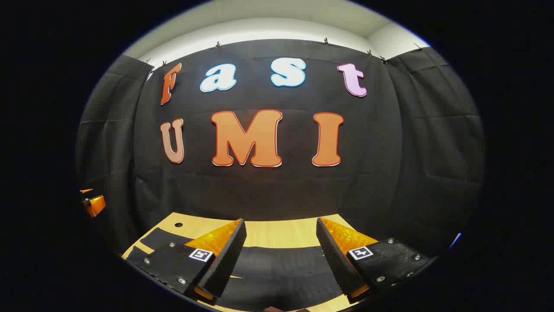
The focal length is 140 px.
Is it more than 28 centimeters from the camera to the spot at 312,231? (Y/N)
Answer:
Y
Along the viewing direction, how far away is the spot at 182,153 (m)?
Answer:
Around 0.611 meters
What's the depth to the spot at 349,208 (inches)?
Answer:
Around 27.9 inches
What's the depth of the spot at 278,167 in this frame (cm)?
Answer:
Around 63.3 centimeters
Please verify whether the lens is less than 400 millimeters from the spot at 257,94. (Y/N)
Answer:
N
